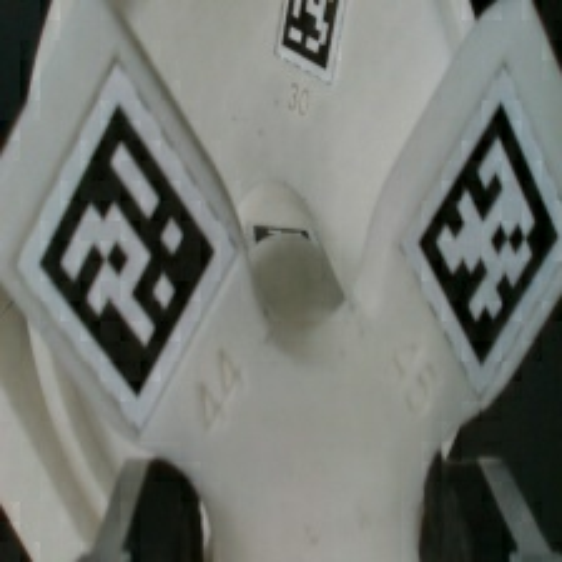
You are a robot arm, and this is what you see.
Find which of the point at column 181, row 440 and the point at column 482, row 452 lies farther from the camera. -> the point at column 482, row 452
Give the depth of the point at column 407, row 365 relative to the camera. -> 71 mm
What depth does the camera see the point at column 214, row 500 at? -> 73 mm
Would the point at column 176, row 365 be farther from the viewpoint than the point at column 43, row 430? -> nope
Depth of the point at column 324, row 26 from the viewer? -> 171 mm
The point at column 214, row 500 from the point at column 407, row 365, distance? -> 38 mm
